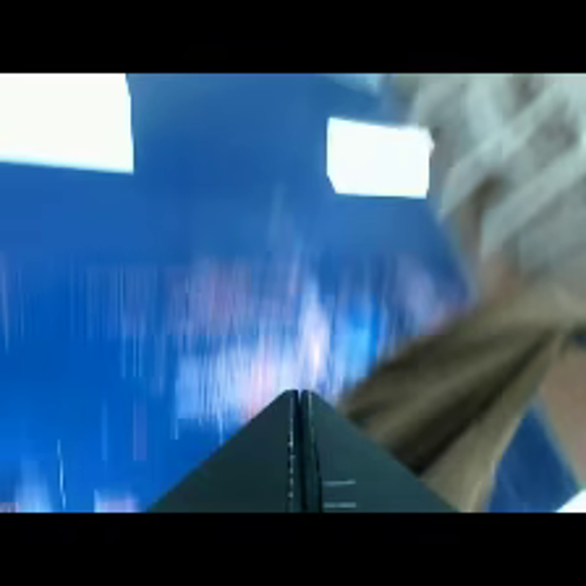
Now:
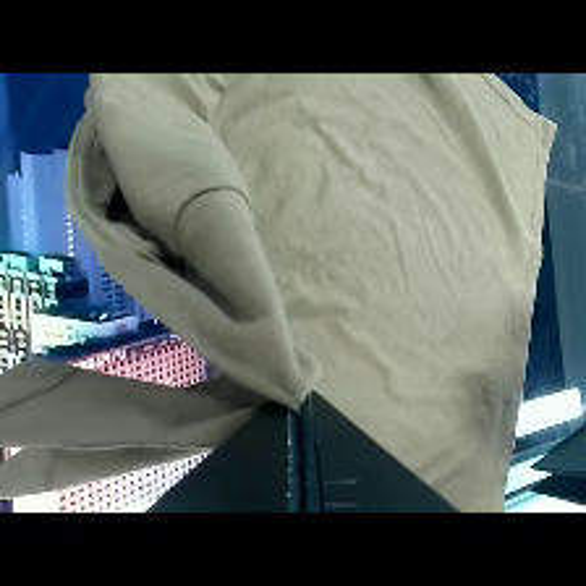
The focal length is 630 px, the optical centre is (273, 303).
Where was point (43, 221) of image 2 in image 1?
out of view
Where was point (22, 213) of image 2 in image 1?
out of view
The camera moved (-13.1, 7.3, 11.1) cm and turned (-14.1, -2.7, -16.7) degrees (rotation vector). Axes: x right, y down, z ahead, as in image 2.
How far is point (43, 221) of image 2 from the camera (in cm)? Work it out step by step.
In image 1: out of view, so can't triangulate
Depth by eye ≈ 33.7 cm
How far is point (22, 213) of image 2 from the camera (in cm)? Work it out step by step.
In image 1: out of view, so can't triangulate
Depth by eye ≈ 33.1 cm
